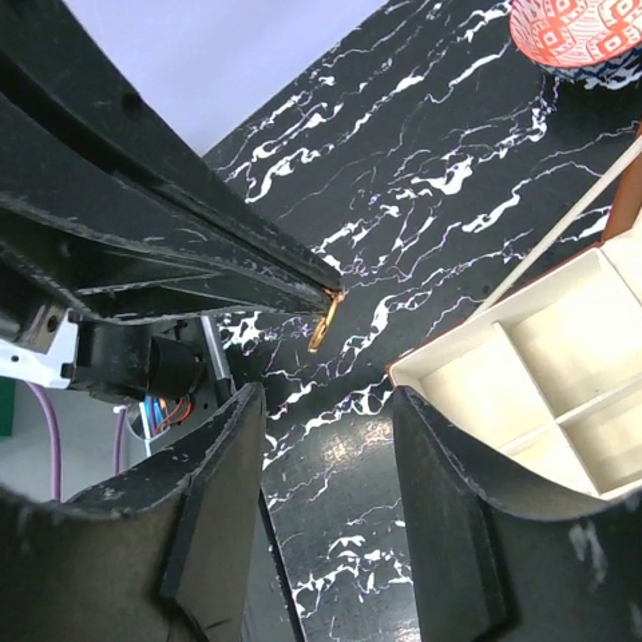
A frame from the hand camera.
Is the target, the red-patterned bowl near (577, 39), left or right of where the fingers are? Right
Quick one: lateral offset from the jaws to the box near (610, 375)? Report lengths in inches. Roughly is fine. 8 inches to the right
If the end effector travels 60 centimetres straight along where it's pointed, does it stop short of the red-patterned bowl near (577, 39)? No
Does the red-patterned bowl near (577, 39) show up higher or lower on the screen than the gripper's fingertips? Higher
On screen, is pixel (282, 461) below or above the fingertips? Below
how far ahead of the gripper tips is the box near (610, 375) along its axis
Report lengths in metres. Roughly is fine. 0.13 metres
